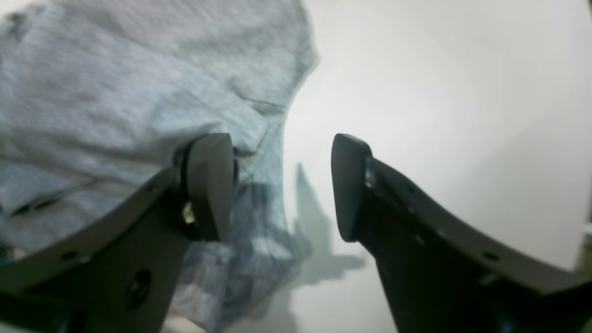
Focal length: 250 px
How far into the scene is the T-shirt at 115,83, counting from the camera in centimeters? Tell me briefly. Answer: The depth of the T-shirt at 115,83 is 16.7 centimeters.
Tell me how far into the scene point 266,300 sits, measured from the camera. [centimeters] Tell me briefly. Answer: The camera sees point 266,300 at a depth of 20.9 centimeters.
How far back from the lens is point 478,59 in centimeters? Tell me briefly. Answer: From the lens, point 478,59 is about 20.3 centimeters away.
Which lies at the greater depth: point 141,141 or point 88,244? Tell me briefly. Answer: Of the two, point 141,141 and point 88,244, the farther is point 141,141.
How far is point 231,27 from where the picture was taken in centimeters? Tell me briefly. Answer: The distance between the lens and point 231,27 is 17.8 centimeters.
